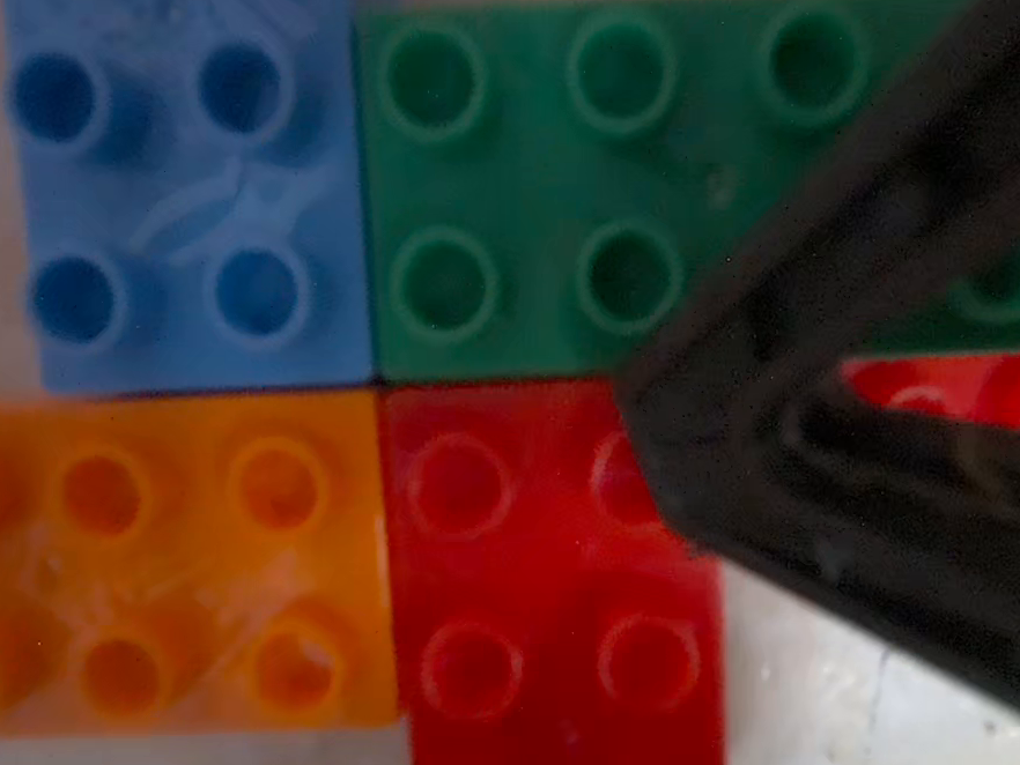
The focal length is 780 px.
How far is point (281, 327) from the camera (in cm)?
7.0
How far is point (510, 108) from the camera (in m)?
0.069
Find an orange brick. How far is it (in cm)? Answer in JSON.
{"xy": [20, 569], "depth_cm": 7.4}
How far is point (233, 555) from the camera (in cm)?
7.4
